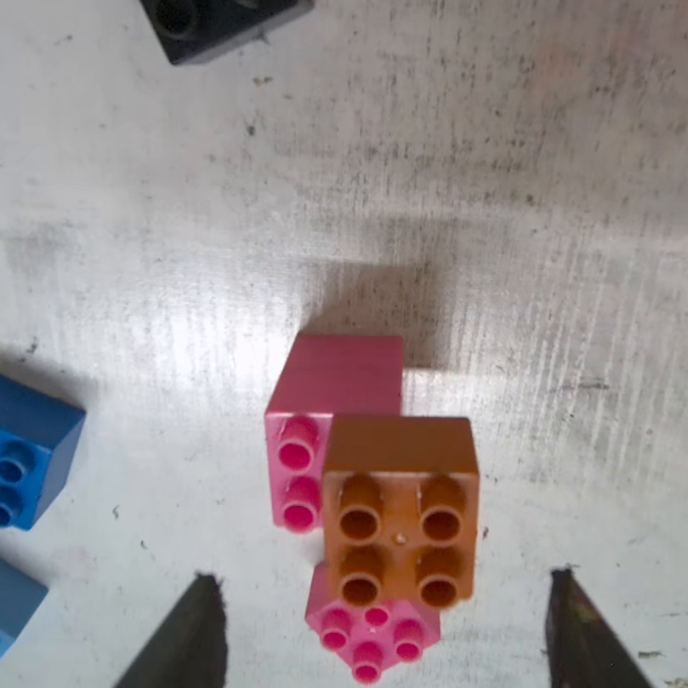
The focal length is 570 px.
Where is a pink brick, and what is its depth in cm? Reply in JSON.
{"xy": [382, 635], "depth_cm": 17.9}
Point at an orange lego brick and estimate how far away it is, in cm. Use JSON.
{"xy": [399, 465], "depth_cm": 11.4}
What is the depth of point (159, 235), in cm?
15.9
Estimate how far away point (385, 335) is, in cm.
16.7
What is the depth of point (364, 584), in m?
0.12
